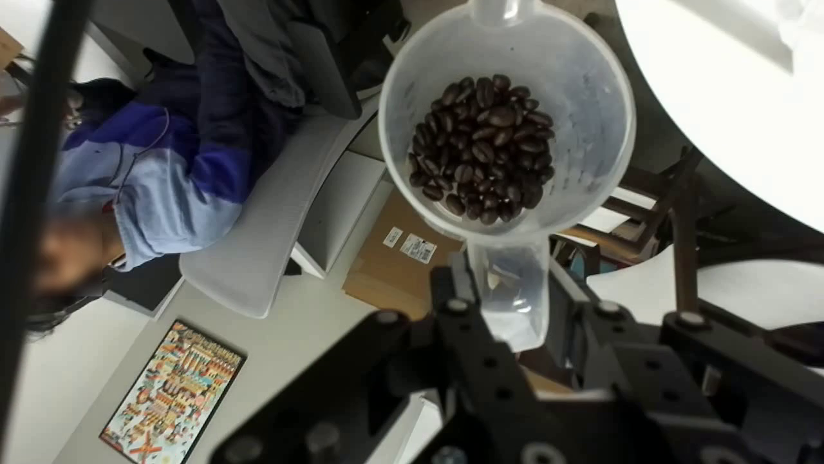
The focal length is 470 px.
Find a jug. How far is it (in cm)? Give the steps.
Pixel: (519, 39)
Opposite edges: (380, 104), (596, 208)
Apparent span = sqrt((596 - 380)**2 + (208 - 104)**2) = 240 px
Real span ~ 8.0 cm
Depth = focal length * real span / apparent span = 470 * 8.0 / 240 = 15.7 cm
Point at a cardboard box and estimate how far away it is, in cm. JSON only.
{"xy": [404, 249], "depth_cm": 258.2}
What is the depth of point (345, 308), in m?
2.785
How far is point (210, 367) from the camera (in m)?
2.877
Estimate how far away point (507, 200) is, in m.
0.178
